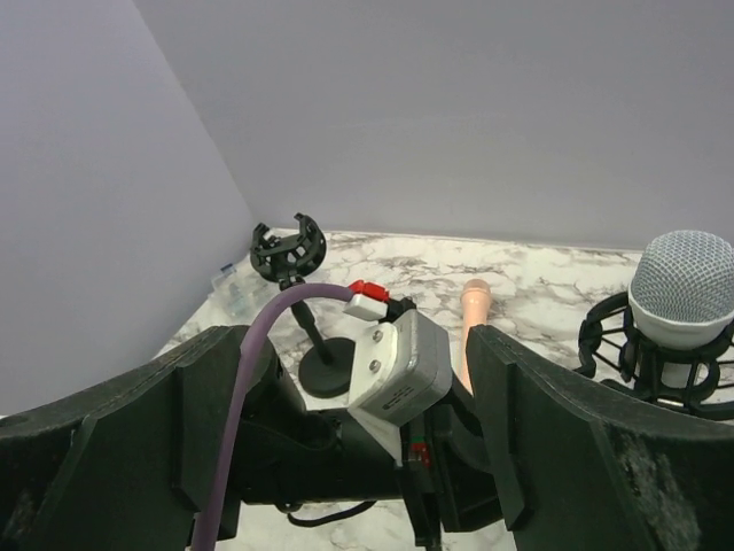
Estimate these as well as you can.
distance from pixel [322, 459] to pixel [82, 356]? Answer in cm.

72.1

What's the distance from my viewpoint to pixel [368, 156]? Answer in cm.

83.9

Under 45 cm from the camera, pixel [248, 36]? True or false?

False

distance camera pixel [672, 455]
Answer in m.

0.050

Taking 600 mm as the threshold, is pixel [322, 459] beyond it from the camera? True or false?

False

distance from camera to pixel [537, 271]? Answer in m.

0.743

